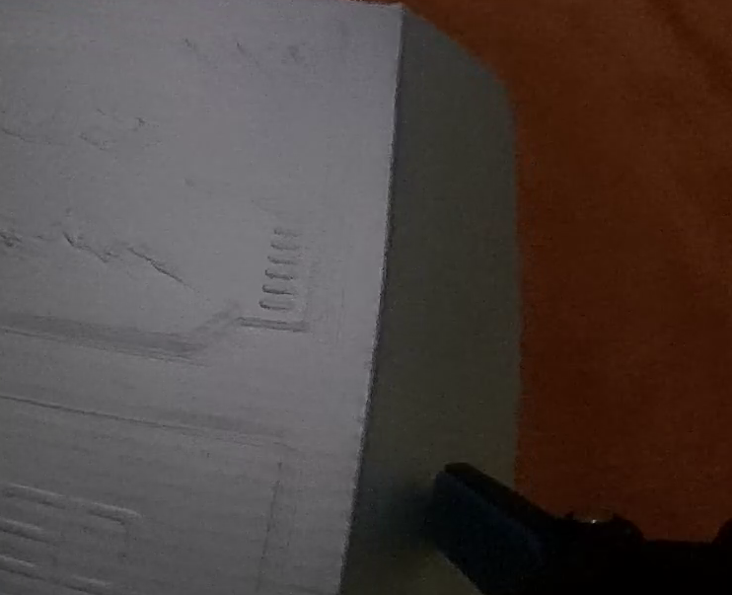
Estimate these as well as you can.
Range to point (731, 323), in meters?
0.305 m
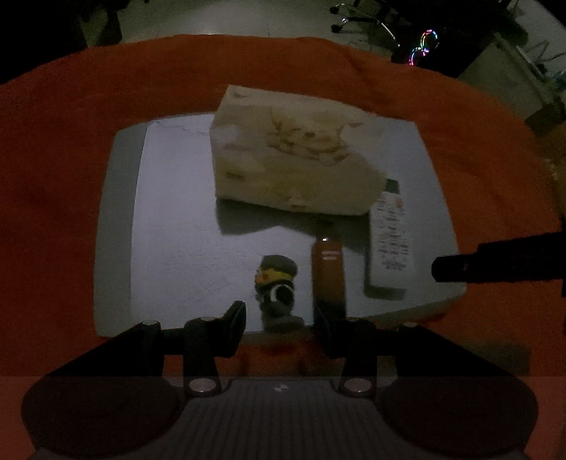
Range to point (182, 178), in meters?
0.249 m
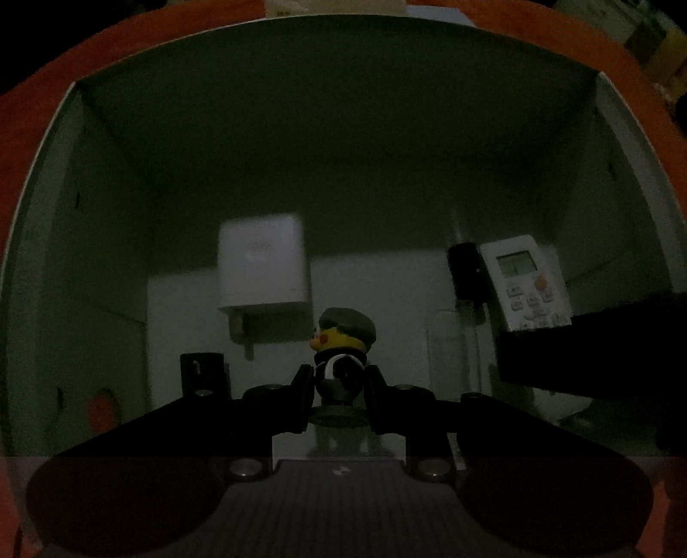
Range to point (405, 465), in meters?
0.061 m
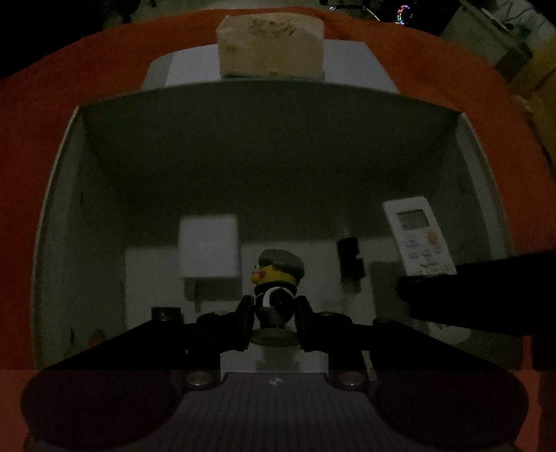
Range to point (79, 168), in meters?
0.155 m
